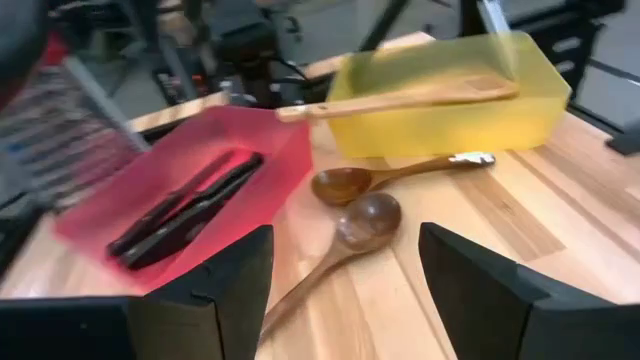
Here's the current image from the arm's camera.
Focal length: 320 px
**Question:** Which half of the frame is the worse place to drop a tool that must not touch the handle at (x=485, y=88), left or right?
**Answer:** right

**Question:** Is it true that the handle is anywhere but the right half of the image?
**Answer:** no

